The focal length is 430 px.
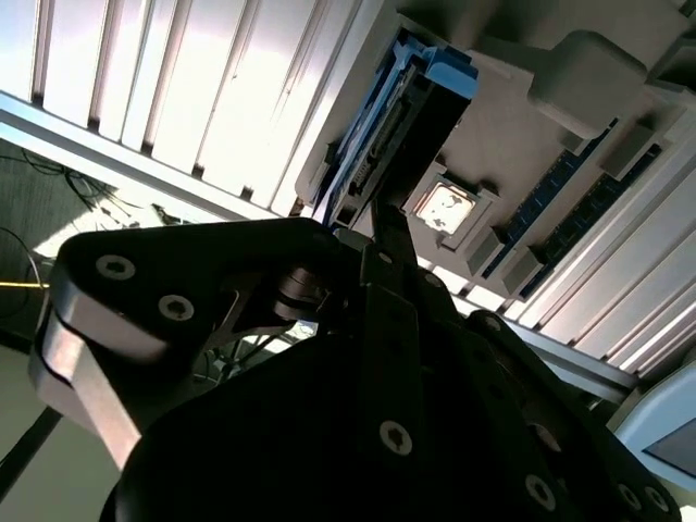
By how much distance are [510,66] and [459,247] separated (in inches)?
5.99

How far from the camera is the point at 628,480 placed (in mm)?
87

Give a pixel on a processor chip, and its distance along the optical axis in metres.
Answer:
(445,208), 0.310 metres

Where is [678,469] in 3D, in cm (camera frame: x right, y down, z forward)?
(33.4, 21.2, 42.9)

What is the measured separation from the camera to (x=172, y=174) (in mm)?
326

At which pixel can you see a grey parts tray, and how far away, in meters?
[511, 114], 0.287 meters

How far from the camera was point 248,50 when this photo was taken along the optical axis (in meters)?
0.281

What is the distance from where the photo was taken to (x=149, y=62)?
287 mm

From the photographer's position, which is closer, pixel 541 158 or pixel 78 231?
pixel 541 158

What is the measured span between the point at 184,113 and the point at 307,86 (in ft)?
0.296

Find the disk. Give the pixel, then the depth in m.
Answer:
(402, 124), 0.150 m

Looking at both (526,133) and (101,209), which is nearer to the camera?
(526,133)

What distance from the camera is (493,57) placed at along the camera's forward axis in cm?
22.3

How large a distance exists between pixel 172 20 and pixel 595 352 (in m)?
0.438

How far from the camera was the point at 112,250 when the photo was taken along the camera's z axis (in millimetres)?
78

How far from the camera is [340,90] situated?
28.9 centimetres

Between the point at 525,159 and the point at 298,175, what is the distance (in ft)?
0.538

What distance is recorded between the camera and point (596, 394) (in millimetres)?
427

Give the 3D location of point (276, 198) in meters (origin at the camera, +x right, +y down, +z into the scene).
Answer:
(-0.054, -0.047, 0.334)

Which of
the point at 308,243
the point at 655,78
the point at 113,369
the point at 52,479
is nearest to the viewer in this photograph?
the point at 113,369
